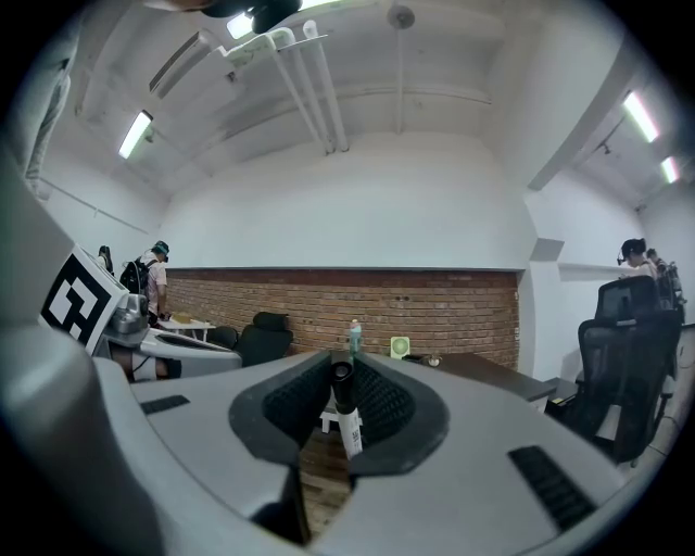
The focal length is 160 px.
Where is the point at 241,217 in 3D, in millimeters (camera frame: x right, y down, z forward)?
(-1230, -672, 1681)

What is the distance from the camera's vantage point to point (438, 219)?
4.037 feet

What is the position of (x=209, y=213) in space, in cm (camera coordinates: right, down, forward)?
(-199.0, -89.3, 188.6)

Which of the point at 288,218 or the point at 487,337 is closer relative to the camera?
the point at 487,337

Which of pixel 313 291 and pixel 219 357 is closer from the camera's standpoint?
pixel 219 357

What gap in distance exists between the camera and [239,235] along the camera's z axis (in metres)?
1.625

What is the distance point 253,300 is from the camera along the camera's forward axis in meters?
1.560

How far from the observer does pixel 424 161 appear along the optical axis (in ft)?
4.572

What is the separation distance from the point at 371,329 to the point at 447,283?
0.736m

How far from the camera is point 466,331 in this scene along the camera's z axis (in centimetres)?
111.9

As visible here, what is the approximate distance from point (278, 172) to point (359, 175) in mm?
1036

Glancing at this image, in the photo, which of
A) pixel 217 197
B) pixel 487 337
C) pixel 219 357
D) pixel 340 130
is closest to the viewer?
pixel 219 357

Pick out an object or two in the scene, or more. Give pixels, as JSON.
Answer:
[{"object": "black-capped white marker", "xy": [344, 414]}]

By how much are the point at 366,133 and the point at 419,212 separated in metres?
1.320

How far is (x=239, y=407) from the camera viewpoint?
39 mm

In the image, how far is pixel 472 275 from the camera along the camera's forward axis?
1201 millimetres

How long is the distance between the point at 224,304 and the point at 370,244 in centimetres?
175.1

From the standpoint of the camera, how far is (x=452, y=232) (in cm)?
118.4
